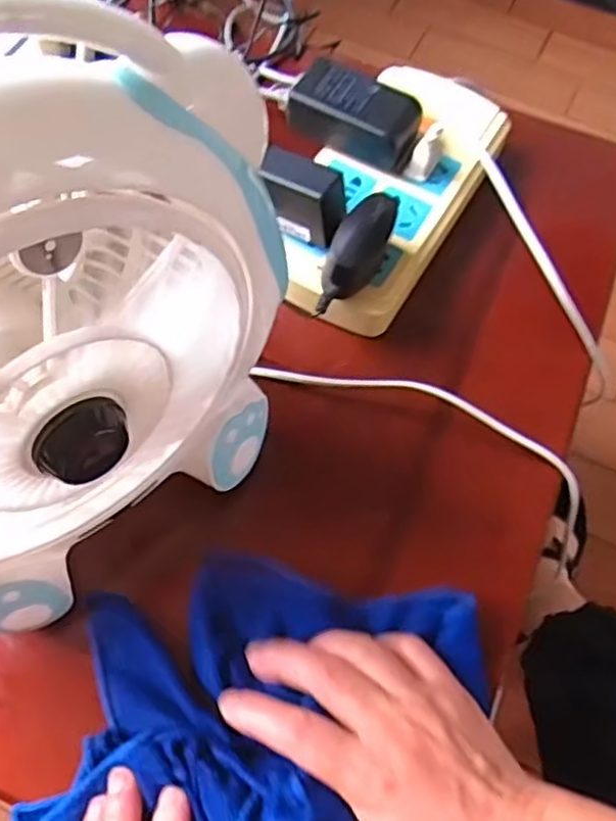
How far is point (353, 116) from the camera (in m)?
0.45
